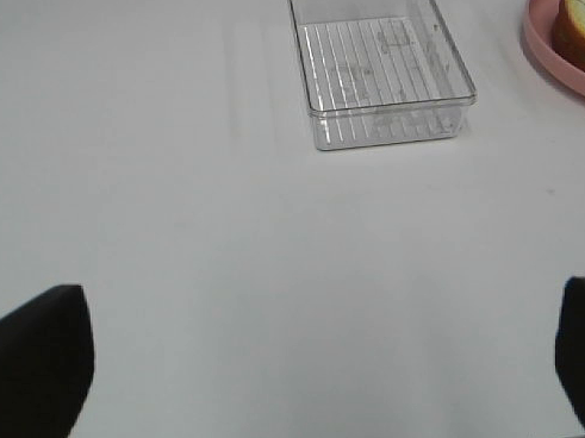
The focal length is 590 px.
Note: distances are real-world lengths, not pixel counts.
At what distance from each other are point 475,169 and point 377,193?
8.3cm

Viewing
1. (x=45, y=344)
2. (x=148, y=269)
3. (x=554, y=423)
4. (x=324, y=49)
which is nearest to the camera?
(x=45, y=344)

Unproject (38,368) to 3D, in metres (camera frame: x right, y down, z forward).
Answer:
(-0.042, 0.025, 0.105)

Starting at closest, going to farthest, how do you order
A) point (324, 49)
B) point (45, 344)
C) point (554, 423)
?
1. point (45, 344)
2. point (554, 423)
3. point (324, 49)

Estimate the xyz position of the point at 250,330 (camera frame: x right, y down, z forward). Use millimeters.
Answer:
(-26, 71, 387)

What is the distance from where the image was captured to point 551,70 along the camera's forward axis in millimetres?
509

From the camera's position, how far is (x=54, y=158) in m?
0.482

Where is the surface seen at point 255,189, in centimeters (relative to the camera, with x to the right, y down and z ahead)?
(-2.8, -2.3, 45.5)

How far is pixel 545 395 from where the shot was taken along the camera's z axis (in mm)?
353

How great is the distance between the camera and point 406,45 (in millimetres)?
554

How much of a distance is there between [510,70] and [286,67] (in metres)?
0.207

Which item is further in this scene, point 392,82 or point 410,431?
point 392,82

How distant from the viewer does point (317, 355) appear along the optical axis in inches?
14.74

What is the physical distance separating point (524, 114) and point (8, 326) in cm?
47.4

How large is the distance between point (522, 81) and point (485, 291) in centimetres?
22.5

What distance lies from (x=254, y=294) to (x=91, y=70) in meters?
0.285

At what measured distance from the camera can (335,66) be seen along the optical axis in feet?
1.779

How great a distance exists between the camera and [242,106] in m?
0.510

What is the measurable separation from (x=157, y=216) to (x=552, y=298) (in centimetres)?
28.2

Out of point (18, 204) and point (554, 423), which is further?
point (18, 204)

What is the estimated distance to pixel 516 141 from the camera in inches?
18.65

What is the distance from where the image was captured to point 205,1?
0.605 meters

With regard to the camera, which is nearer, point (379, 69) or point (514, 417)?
point (514, 417)
